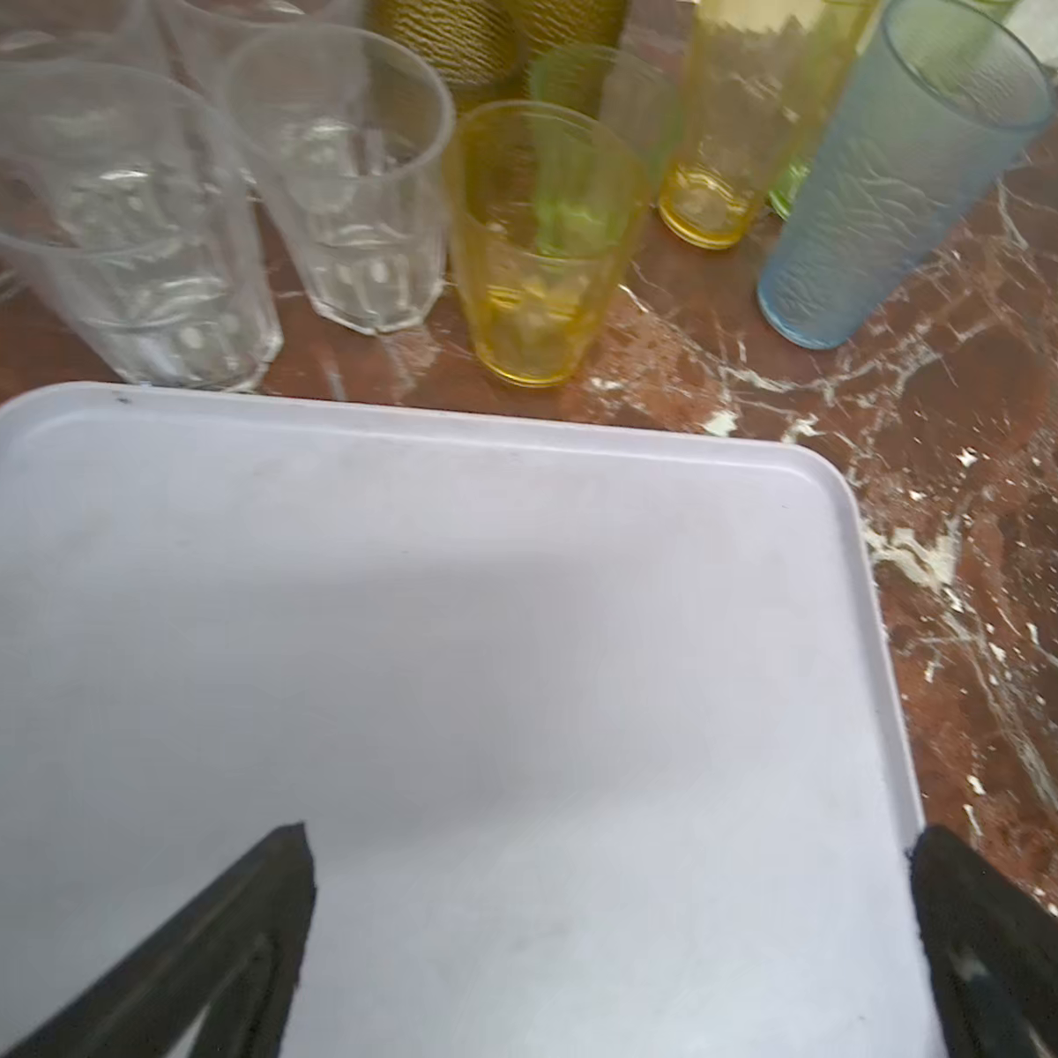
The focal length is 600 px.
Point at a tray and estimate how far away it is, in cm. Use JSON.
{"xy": [517, 648], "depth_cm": 25.3}
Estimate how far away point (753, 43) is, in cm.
27.9
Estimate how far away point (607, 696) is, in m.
0.254
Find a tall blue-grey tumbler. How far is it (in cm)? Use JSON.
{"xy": [946, 104], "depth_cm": 23.4}
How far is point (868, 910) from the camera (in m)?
0.245
